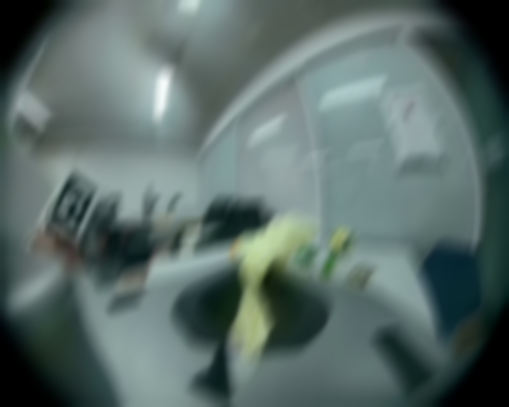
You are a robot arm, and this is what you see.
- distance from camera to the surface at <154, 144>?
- 2.70 metres
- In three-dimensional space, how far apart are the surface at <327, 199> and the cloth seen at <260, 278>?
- 0.91 metres
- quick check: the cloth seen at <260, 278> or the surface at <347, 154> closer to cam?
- The cloth seen at <260, 278>
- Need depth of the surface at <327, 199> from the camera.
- 0.81 metres
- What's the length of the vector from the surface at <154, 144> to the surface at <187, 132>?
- 1.07 metres
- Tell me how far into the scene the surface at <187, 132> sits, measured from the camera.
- 2.93 metres
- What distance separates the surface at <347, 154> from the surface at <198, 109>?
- 3.12 metres
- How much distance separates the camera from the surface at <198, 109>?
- 2.26 metres
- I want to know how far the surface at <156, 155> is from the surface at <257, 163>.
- 3.26 metres
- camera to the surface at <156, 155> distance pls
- 2.76 metres
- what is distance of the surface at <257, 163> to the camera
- 1.41 metres
